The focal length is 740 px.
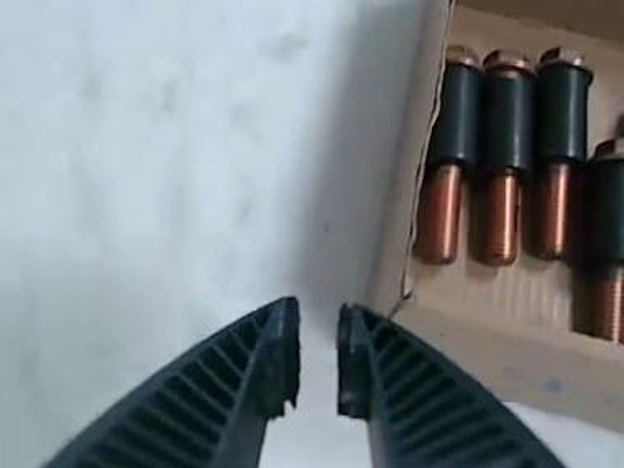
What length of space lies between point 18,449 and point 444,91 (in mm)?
165

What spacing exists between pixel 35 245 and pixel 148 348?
0.044 m

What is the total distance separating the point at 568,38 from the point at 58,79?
0.186 m

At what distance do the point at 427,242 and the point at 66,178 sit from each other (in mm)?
110

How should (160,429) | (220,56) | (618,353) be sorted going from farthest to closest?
1. (220,56)
2. (618,353)
3. (160,429)

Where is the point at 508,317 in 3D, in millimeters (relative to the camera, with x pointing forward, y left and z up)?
(234, -62, -27)

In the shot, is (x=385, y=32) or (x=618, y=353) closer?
(x=618, y=353)

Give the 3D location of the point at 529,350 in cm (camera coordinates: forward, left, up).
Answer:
(18.9, -5.6, -3.0)

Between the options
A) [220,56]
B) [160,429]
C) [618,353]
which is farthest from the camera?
[220,56]

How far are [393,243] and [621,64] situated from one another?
0.139 meters

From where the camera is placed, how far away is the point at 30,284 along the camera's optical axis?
0.207 m

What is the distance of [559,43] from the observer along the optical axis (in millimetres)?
278

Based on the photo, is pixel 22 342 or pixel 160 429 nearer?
pixel 160 429

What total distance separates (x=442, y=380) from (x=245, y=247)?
0.116 metres

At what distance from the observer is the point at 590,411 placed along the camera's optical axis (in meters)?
0.215

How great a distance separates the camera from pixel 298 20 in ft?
0.833

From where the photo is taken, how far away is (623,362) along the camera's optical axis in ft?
0.600

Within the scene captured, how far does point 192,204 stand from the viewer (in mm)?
221

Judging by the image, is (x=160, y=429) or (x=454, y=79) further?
(x=454, y=79)

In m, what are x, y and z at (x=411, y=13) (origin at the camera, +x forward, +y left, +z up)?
(0.261, -0.036, 0.079)

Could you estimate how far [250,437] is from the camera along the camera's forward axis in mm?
115

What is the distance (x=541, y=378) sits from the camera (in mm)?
204

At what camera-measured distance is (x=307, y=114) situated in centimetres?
23.8
